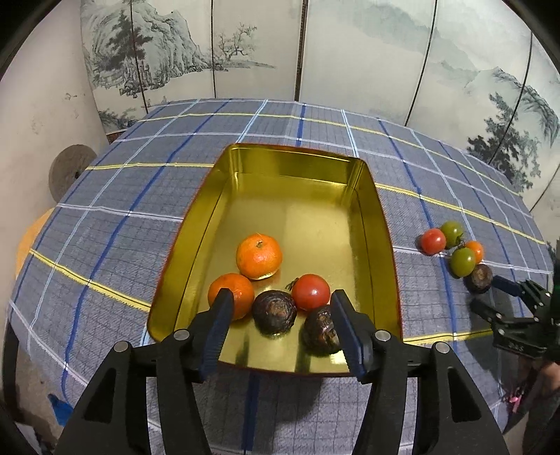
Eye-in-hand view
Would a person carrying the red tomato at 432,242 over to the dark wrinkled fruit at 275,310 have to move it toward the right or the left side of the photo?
left
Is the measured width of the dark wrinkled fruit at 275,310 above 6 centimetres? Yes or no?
no
